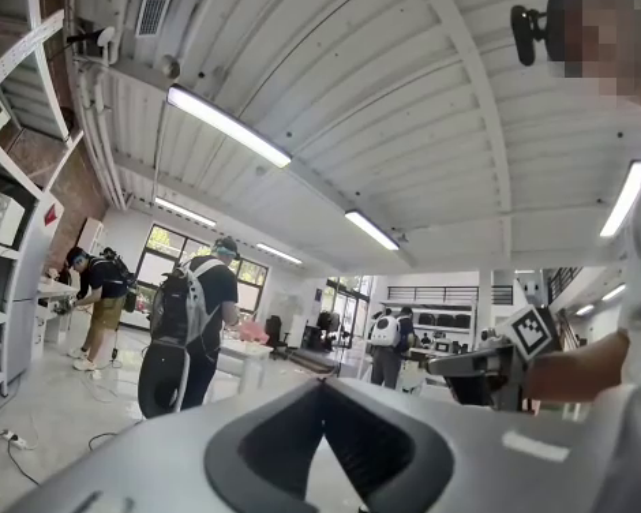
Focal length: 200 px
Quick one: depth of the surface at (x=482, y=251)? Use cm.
Close to 322.4 centimeters.
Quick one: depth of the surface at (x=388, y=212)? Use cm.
Close to 296.1 centimeters.
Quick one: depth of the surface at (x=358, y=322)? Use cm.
Close to 558.9 centimeters.
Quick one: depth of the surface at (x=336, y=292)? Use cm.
Close to 542.0 centimeters.
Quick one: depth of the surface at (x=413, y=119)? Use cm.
Close to 155.6 centimeters.
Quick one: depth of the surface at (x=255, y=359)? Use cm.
Close to 158.2 centimeters.
